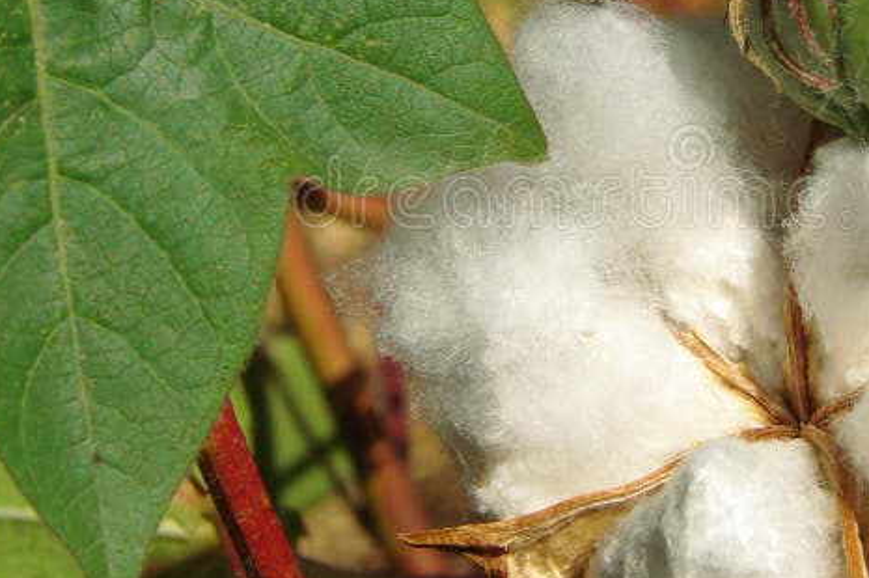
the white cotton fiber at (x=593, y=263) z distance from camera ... 9 in
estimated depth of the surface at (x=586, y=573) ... 9 in
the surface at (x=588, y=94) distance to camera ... 9 in
